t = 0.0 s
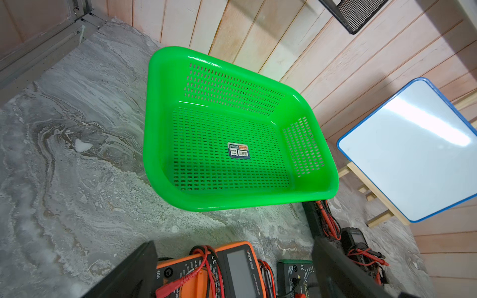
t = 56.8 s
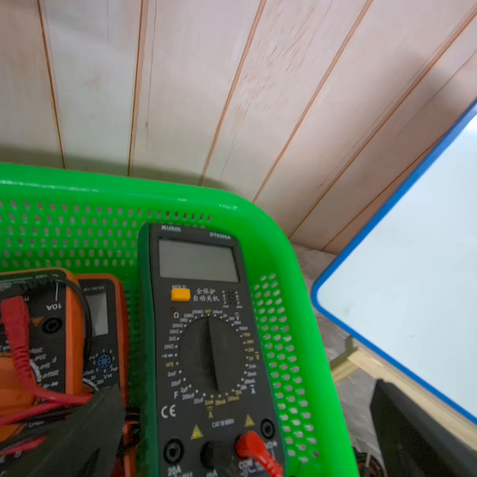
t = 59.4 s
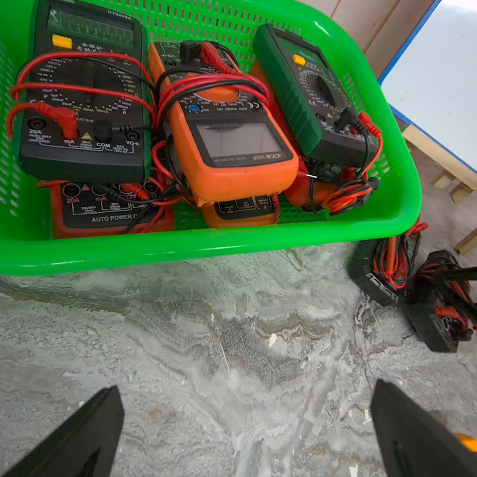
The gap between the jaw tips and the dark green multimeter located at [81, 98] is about 205 millimeters.
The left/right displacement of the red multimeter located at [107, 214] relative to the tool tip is 105 millimeters to the left.
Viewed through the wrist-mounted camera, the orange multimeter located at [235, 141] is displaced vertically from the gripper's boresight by 64 millimeters up.
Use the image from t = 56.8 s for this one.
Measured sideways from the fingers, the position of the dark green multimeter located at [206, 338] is 26 millimeters to the left.
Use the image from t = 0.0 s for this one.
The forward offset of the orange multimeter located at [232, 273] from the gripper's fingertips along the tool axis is 70 millimeters.
